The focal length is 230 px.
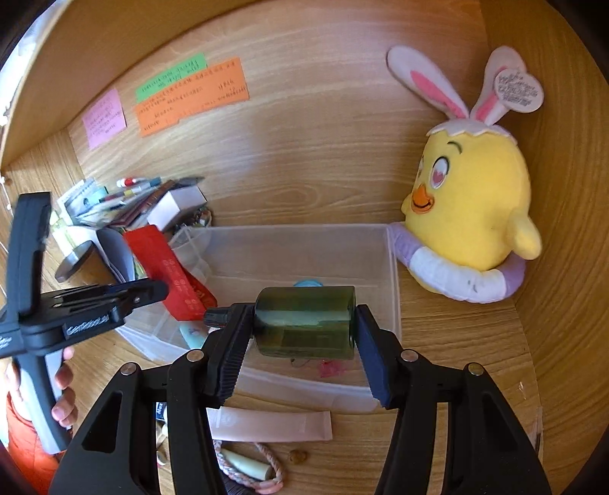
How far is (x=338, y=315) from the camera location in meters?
0.103

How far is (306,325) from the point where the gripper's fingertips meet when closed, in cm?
2.5

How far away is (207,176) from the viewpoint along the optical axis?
33.3 cm

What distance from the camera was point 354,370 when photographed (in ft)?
0.610

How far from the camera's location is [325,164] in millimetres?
293

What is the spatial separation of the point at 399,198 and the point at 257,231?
7.78 inches

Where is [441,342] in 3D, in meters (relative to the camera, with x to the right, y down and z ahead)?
(0.136, 0.086, 0.185)

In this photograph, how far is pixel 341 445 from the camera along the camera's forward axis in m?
0.136

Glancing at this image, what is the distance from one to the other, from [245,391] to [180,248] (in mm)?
195

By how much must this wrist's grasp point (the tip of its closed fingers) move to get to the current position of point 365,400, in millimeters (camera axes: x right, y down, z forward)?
(43, 64, 3)

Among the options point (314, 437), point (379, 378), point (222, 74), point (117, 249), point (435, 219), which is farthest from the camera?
point (117, 249)

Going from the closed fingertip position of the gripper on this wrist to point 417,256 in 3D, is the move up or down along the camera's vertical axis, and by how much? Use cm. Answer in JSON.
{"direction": "up", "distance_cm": 3.4}

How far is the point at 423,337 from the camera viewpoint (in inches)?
7.66

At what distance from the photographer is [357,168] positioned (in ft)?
0.942

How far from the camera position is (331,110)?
24.5 cm

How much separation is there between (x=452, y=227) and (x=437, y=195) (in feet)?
0.102

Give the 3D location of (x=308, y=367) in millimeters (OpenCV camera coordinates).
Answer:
(8, 104, 197)

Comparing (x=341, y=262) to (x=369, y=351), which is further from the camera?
(x=341, y=262)

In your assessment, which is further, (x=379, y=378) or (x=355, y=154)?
(x=355, y=154)

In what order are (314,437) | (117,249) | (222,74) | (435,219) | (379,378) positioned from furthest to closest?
(117,249)
(222,74)
(435,219)
(314,437)
(379,378)

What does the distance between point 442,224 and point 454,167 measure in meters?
0.048

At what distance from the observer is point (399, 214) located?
12.35 inches

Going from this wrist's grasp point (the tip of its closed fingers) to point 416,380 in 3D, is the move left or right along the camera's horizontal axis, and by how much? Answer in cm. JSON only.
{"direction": "right", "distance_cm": 3.6}

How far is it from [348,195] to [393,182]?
65 mm

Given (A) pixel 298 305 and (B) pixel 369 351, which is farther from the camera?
(A) pixel 298 305

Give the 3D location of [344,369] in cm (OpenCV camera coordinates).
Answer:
(3.9, 10.4, 18.8)

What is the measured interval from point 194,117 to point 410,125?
291mm
